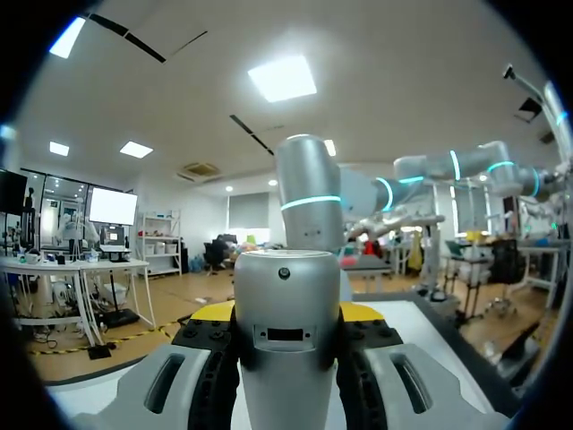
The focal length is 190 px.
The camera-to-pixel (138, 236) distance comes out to 11.2 ft.
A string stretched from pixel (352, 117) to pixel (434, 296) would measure 8.2 ft.
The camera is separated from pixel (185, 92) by 5.2 ft.
